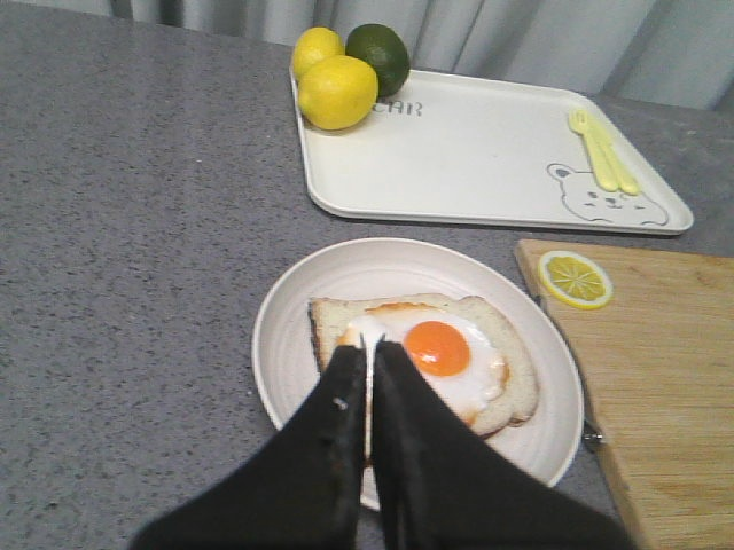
Prompt: how far the point at [321, 346] from the point at [123, 95]
In centimetres, please.
Response: around 33.1 cm

Prompt: how far the point at [241, 140] from the point at [341, 83]
In centimetres, please.
Response: around 10.3 cm

Prompt: how far the point at [173, 519] from the point at [129, 468]
In centimetres, please.
Response: around 24.6 cm

Prompt: Out of the point at [241, 140] and the point at [129, 468], which one is the farther away?
Response: the point at [241, 140]

